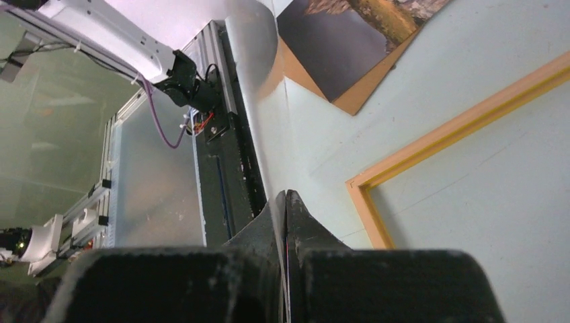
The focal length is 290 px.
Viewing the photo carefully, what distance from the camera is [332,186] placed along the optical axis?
43.6cm

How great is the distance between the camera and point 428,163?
364mm

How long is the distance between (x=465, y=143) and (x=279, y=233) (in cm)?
33.8

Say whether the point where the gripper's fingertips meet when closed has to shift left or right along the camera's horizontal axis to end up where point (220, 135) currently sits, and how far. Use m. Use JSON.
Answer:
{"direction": "left", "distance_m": 0.146}

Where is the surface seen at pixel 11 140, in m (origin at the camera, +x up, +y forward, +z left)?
(0.091, 1.156, 1.113)

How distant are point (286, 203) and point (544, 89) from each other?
356mm

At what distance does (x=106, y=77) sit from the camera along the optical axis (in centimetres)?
100.9

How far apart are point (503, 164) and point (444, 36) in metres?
0.20

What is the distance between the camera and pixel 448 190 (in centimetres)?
34.1

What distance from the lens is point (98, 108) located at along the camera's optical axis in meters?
1.14

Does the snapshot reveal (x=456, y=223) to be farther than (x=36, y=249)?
No

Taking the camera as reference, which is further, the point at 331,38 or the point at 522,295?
the point at 331,38

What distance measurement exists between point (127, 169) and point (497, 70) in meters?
0.89

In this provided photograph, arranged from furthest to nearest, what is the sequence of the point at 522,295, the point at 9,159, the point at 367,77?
the point at 9,159 → the point at 367,77 → the point at 522,295

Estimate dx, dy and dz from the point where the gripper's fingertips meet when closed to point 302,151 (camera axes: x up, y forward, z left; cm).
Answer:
(3.6, 34.1, -2.7)

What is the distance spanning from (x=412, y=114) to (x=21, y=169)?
1.66m

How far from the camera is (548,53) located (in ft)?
1.07

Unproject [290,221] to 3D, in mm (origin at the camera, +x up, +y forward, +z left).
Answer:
(-20, 101, -1)

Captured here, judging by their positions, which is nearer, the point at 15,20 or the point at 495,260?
the point at 495,260

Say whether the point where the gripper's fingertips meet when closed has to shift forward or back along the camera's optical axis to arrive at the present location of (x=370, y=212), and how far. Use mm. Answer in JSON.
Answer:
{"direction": "forward", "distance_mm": 225}

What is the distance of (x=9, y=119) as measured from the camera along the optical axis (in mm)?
1068

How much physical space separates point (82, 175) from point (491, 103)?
1.72 m

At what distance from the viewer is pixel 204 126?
67.5 cm

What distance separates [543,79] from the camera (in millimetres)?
306

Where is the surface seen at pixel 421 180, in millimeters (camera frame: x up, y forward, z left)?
(-22, 363, -169)

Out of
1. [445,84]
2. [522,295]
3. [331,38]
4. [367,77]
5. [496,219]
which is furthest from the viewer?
[331,38]

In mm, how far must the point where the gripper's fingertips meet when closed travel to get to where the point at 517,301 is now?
282
